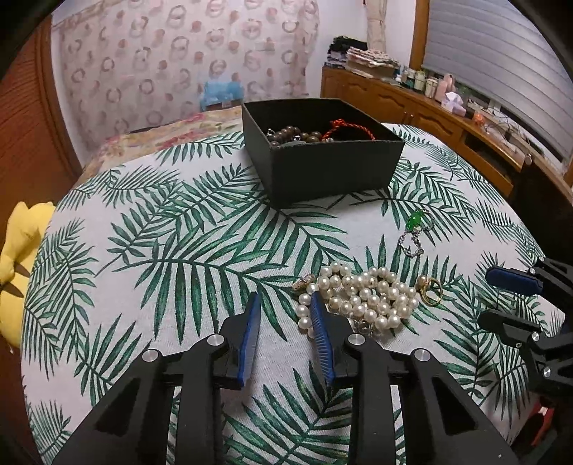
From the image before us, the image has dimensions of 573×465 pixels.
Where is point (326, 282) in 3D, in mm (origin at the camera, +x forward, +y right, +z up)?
(133, 25, -24)

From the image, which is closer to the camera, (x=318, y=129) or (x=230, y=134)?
(x=318, y=129)

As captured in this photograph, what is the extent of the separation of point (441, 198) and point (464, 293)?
125 millimetres

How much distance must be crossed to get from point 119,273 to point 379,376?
0.18 meters

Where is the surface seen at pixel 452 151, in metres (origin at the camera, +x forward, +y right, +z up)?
(0.310, 0.323, 0.180)

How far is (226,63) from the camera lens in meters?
1.36

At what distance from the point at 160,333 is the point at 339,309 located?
113 mm

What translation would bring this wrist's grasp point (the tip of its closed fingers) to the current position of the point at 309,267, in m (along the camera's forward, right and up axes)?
(0.018, 0.016, 0.018)

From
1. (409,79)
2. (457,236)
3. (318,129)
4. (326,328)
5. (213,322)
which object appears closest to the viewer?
(326,328)

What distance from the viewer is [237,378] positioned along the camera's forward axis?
0.06 meters

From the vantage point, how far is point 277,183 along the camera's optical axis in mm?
162

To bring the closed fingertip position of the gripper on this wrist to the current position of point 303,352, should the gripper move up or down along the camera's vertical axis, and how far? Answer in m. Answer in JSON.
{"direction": "down", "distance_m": 0.027}

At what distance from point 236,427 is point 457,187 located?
1.139ft

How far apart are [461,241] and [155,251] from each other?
27.8 centimetres

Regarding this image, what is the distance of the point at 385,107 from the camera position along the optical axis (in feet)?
4.02

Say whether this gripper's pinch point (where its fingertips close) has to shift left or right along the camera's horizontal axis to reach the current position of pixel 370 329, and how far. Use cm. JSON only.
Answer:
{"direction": "right", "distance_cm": 5.1}

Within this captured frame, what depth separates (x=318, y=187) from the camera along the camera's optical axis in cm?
18.1

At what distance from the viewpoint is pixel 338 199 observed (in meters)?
0.19

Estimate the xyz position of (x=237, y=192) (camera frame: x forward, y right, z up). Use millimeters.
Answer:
(195, -44, 46)

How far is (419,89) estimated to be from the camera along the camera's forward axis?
113.1 centimetres

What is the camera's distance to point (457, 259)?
0.16m

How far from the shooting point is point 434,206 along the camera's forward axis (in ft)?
0.65

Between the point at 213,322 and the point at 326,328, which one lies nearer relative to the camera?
the point at 326,328

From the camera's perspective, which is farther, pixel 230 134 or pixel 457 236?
pixel 230 134

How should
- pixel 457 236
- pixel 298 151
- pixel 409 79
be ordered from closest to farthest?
pixel 298 151 < pixel 457 236 < pixel 409 79

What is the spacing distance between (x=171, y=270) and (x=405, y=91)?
1.60m

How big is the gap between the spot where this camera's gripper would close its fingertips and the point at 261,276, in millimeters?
24
